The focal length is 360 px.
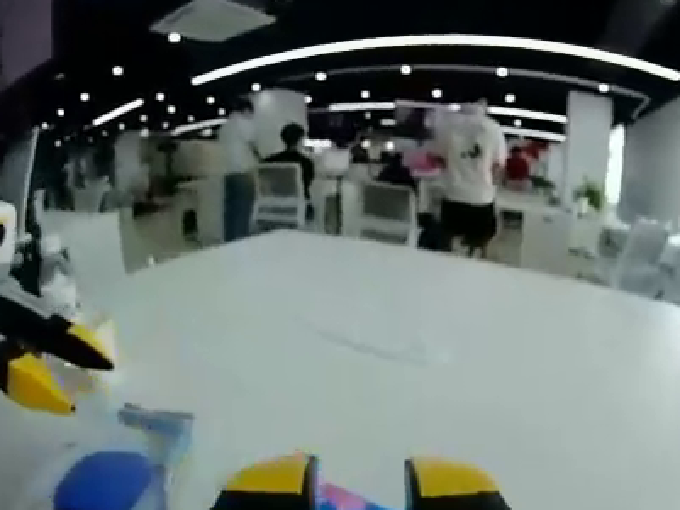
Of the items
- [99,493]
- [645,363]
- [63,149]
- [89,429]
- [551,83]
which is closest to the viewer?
[99,493]

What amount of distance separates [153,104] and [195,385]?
5.67 metres

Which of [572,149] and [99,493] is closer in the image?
[99,493]

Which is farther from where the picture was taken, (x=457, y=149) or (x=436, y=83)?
(x=436, y=83)

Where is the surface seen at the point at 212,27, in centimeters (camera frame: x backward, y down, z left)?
(-295.4, -233.4, 128.4)

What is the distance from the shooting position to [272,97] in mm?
4756

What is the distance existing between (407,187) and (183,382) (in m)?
2.26

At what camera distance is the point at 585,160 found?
4216 millimetres

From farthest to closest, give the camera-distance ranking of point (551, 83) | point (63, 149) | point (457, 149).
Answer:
point (551, 83)
point (63, 149)
point (457, 149)

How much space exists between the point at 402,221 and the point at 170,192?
3.96m

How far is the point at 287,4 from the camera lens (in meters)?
3.01

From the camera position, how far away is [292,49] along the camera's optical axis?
413.3 centimetres

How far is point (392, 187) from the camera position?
2.51 meters

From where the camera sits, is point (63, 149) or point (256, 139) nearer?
point (256, 139)

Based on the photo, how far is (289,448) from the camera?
0.29 metres

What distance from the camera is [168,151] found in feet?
16.20

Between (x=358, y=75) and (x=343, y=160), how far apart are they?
7.631 ft

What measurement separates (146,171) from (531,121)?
5.75 m

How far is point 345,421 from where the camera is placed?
33.2 centimetres

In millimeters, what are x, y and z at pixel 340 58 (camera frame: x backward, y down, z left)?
(-4696, -2881, 29)

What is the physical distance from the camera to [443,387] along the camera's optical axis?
38.8 cm

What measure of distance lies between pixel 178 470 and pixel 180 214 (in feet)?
16.63

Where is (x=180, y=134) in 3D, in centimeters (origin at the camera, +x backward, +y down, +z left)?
(-498.4, -191.8, 244.9)
